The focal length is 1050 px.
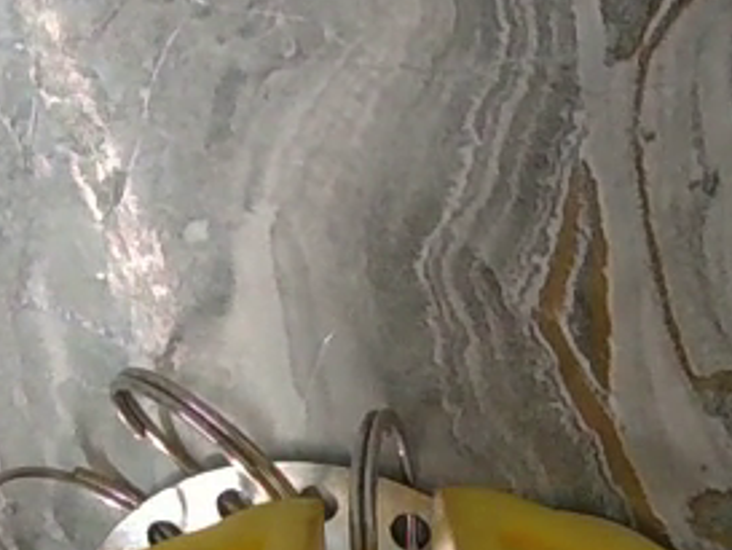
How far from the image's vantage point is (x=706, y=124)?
9.3 cm

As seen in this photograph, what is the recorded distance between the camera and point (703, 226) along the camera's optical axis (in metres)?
0.096

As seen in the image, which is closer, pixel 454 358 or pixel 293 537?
pixel 293 537

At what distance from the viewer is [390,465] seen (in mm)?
110

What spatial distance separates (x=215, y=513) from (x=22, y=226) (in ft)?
0.120

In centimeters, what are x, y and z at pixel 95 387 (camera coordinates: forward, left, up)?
(11.5, 2.9, -1.2)

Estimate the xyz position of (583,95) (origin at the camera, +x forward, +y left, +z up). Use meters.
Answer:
(0.095, -0.020, 0.017)

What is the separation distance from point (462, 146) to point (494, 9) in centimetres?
1.3

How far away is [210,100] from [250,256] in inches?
0.64

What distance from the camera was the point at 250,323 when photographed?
0.358 ft

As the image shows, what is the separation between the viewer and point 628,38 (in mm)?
93

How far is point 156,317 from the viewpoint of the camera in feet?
0.365

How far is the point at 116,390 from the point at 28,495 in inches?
0.70

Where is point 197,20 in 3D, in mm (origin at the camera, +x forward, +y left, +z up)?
(101, 17, 25)

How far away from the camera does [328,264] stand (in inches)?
4.15

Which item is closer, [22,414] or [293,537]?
[293,537]

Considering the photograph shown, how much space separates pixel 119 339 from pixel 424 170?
38mm

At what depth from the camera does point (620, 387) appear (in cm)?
10.2

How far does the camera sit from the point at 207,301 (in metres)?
0.110

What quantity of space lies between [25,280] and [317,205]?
0.034 m

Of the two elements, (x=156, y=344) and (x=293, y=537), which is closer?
(x=293, y=537)
